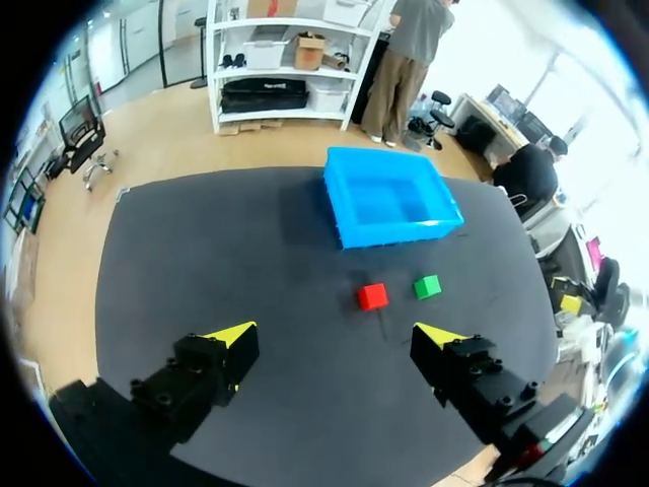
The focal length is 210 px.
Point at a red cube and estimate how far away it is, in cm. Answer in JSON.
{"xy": [373, 296], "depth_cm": 28.0}
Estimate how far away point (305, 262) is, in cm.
31.1
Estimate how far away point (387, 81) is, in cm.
122.1
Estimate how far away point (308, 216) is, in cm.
34.8
